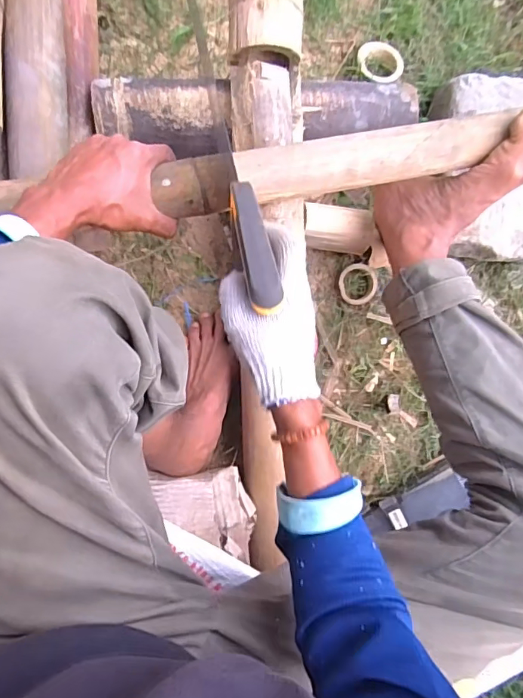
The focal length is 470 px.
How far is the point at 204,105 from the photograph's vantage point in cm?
61.6

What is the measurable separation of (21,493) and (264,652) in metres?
0.28

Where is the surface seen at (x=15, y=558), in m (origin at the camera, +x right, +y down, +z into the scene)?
(-0.161, 0.137, 0.310)

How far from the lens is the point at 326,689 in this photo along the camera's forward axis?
343 mm

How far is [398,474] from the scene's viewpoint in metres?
0.76

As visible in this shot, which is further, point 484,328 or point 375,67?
point 375,67

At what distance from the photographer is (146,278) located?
68.5 centimetres

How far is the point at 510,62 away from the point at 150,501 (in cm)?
86.9

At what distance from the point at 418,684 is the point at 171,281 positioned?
0.55m

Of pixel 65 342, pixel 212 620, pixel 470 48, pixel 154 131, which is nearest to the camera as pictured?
pixel 65 342

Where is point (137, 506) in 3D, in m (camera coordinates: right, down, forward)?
(-0.103, 0.131, 0.392)

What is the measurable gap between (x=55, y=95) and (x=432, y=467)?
738 mm

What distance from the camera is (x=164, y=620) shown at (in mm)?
407

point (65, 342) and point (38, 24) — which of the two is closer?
point (65, 342)

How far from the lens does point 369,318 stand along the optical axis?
750mm

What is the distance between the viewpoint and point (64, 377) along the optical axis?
25.4 centimetres

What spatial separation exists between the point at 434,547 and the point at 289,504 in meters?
0.20

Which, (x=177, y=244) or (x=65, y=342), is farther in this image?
(x=177, y=244)

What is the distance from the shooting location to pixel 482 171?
55.2 cm

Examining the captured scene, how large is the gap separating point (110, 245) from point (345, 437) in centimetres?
45.7

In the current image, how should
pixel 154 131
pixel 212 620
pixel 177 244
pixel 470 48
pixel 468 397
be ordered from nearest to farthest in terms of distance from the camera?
pixel 212 620, pixel 468 397, pixel 154 131, pixel 177 244, pixel 470 48

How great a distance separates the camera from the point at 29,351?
24.1 centimetres

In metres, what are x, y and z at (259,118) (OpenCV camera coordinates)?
(-0.002, -0.267, 0.547)
